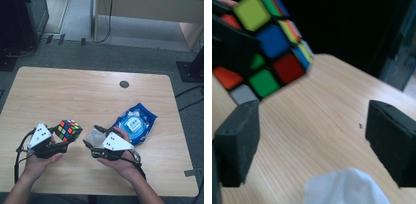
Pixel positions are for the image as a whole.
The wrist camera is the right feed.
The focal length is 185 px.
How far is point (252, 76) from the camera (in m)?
0.12
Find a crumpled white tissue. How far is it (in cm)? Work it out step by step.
Location: (345, 187)
Opposite edges: (305, 185), (378, 185)
Size in pixels = 378 − 305 = 73 px
True size ≈ 7.9 cm
Depth = focal length × true size ÷ size in pixels = 185 × 7.9 ÷ 73 = 20.0 cm
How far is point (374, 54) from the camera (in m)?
1.28
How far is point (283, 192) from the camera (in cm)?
18.3
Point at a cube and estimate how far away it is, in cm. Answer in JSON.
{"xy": [265, 47], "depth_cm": 11.7}
